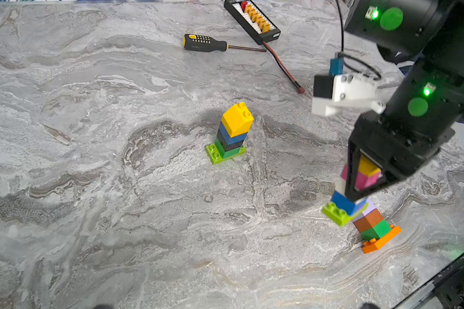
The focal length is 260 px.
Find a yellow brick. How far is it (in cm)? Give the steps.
Location: (236, 117)
Endpoints: (224, 127), (250, 113)
Size in pixels = √((250 - 224)² + (127 - 113)²) = 30 px
Real size ≈ 4.2 cm
Depth = focal length · real size / size in pixels = 260 · 4.2 / 30 = 36.4 cm
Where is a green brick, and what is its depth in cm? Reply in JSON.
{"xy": [382, 228], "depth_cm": 41.0}
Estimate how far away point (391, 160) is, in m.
0.26
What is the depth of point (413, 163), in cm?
24.0
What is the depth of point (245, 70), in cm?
55.0
